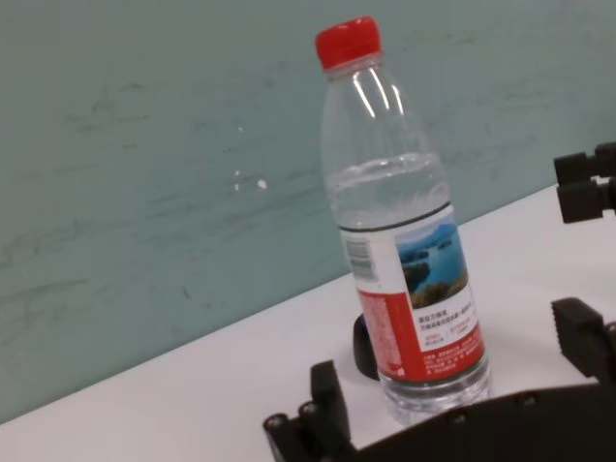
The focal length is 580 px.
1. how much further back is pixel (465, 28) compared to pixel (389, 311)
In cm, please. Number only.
36.6
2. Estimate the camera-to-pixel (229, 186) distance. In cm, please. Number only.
56.8
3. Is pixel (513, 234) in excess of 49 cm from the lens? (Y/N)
Y
